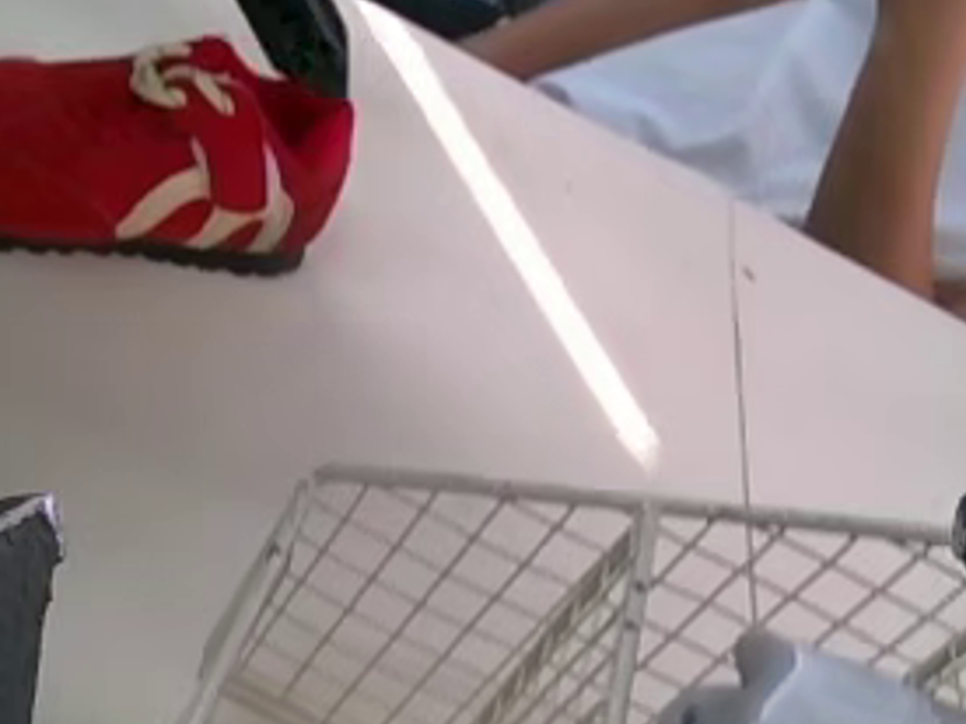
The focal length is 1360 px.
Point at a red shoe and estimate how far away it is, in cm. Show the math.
Location: (173, 155)
Edges: (96, 249), (116, 61)
Size in the image = sqrt((116 - 96)^2 + (249 - 61)^2) = 189 px
Real size: about 6.6 cm
Distance = focal length * real size / size in the image = 1360 * 6.6 / 189 = 47.5 cm
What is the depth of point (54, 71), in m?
0.459
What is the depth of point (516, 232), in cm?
59.6
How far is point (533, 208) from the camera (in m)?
0.616
